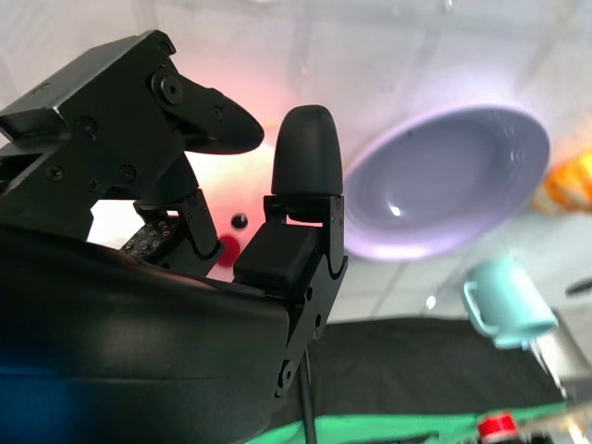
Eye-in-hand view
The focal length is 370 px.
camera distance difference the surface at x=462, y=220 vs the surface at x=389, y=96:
10.8 centimetres
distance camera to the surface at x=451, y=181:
35.0 centimetres
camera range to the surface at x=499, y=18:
23.6 centimetres
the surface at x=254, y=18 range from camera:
21.2 centimetres
